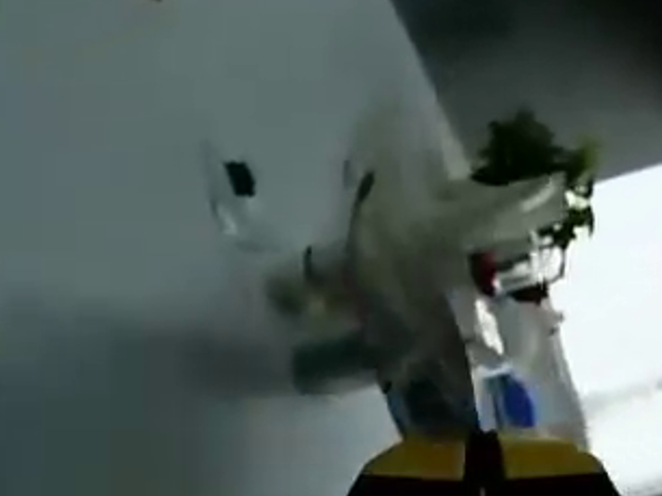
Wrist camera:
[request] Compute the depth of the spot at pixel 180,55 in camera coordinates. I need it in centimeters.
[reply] 25.8
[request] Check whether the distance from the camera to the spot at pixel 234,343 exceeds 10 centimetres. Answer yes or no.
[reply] Yes.
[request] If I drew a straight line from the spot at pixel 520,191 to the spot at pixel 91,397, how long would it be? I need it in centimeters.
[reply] 22.1
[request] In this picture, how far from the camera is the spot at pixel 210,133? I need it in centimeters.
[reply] 27.5
